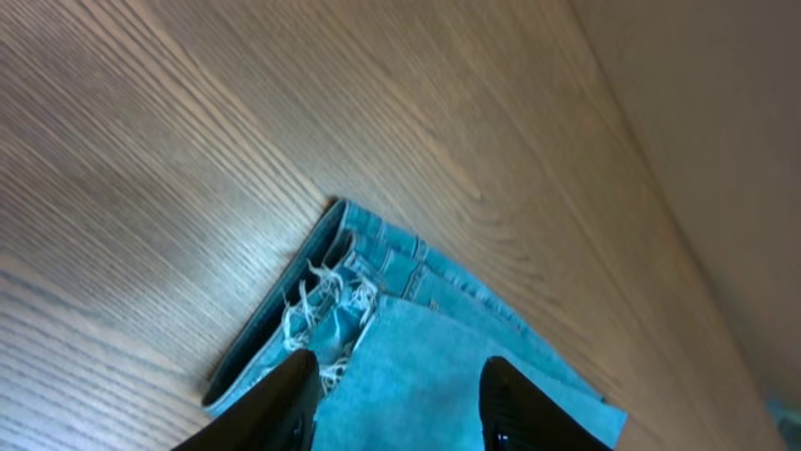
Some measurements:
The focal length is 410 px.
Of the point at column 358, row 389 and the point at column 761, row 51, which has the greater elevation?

the point at column 761, row 51

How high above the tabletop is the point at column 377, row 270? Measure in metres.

approx. 0.041 m

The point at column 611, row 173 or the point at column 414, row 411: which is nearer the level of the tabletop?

the point at column 611, row 173

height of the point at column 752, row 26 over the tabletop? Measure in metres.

approx. 0.162 m

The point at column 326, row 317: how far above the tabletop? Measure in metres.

approx. 0.047 m

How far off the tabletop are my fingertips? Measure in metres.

approx. 0.237 m

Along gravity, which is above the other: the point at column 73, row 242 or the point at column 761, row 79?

the point at column 761, row 79

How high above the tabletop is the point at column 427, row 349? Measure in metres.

approx. 0.050 m

